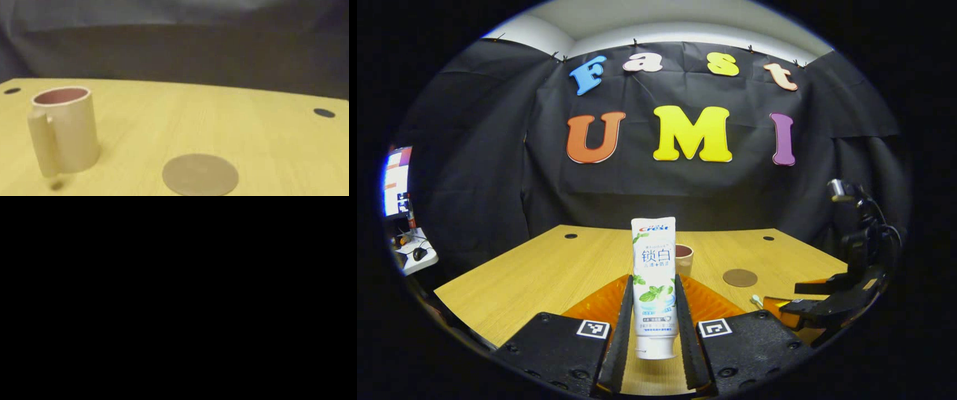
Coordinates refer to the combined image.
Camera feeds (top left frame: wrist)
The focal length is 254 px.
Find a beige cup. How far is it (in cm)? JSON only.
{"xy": [64, 128], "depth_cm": 25.6}
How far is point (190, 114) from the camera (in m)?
0.476
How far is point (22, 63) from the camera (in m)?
0.737
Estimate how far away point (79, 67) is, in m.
0.720
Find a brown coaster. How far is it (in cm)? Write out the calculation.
Pixel: (200, 176)
Endpoints: (162, 176), (238, 176)
Apparent size = 238 - 162 = 76 px
Actual size ≈ 9.0 cm
Distance = focal length · actual size / apparent size = 254 · 9.0 / 76 = 30.1 cm
